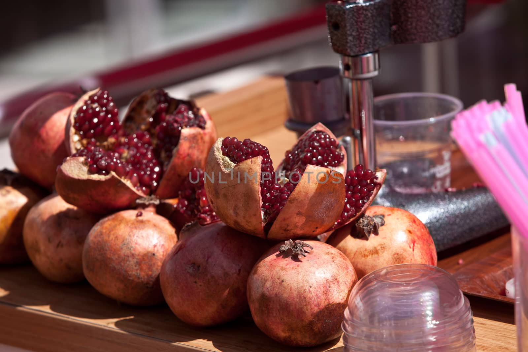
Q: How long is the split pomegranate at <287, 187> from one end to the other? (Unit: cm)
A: ~12.5 cm
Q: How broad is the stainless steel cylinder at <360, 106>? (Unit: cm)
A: ~2.4 cm
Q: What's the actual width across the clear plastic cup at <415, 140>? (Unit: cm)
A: ~7.1 cm
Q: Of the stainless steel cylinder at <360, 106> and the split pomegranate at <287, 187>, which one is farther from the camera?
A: The stainless steel cylinder
